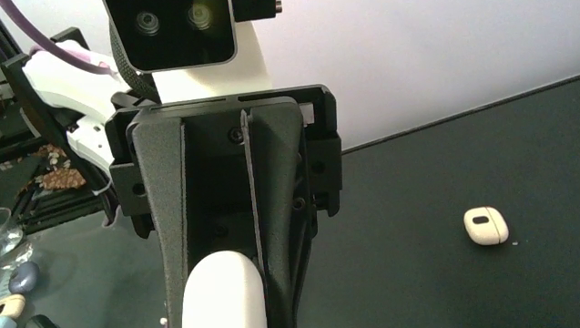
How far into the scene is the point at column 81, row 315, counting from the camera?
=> 0.575 metres.
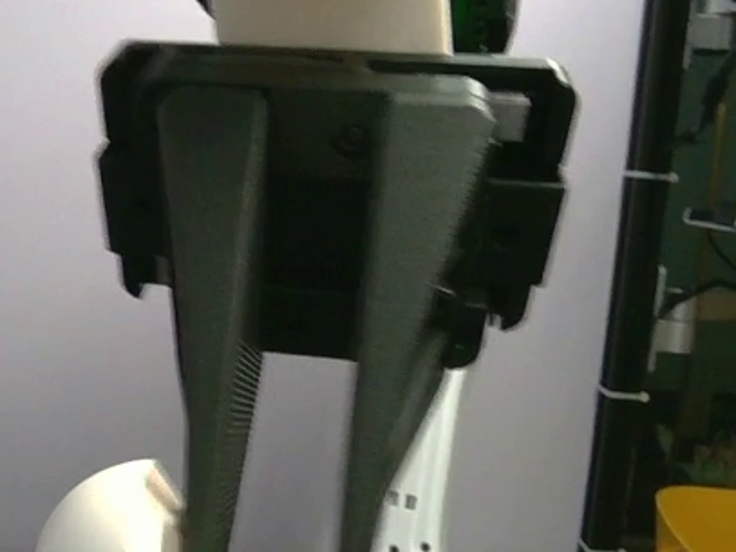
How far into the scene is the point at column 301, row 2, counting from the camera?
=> 0.158 metres.
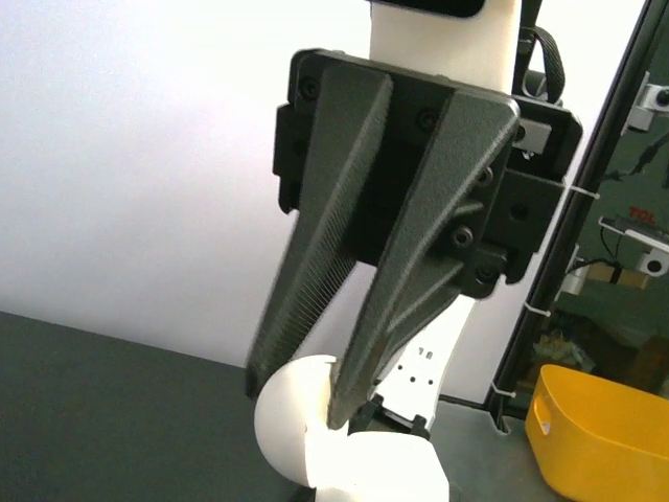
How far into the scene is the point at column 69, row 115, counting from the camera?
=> 0.682 metres.
